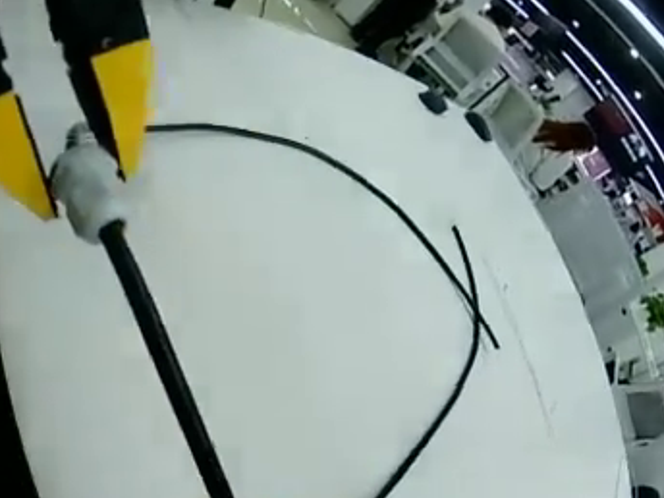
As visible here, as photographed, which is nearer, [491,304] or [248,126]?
[248,126]

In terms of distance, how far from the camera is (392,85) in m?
0.75

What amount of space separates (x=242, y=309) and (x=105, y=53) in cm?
18.8

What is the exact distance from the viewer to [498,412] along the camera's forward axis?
40.1 centimetres

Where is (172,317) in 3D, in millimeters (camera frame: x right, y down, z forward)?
(-91, 38, 219)

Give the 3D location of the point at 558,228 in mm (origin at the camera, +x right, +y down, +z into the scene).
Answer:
(772, -103, 1232)

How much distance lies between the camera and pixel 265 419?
22.2cm

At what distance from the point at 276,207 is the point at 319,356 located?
126mm

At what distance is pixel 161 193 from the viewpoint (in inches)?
10.31

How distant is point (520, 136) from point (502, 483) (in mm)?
2151

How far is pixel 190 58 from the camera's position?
38.2cm

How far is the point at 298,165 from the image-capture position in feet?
1.26

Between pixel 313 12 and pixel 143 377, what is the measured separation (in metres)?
4.29

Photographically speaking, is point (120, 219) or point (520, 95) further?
point (520, 95)

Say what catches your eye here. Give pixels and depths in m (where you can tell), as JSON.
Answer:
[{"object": "cable", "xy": [168, 354]}, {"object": "gland", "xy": [91, 190], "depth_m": 0.096}]

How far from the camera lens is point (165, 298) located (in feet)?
0.73

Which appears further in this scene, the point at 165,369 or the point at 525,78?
the point at 525,78

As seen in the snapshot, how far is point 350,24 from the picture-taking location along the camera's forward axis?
4006 mm
